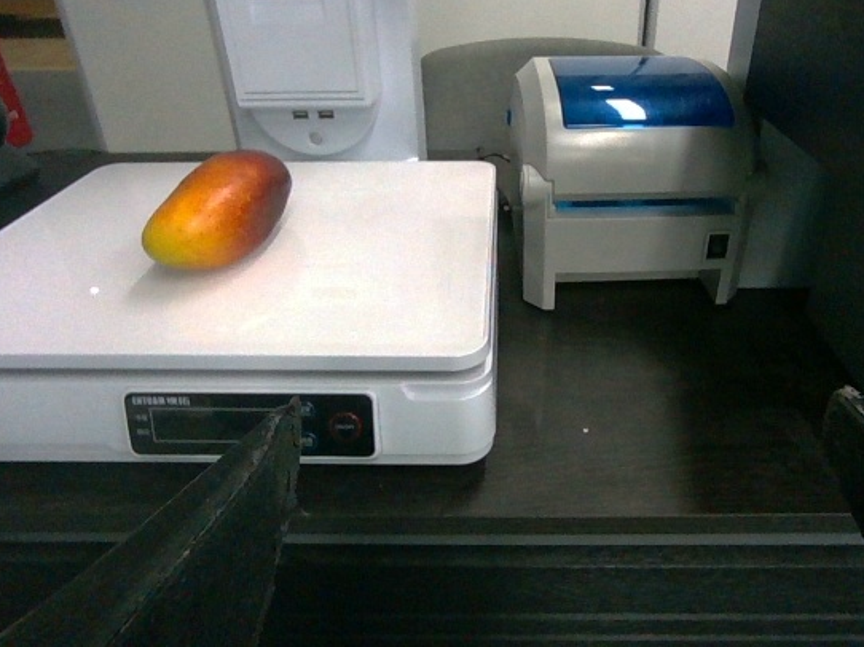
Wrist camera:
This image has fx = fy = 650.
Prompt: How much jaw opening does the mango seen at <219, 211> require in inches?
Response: 2.3 inches

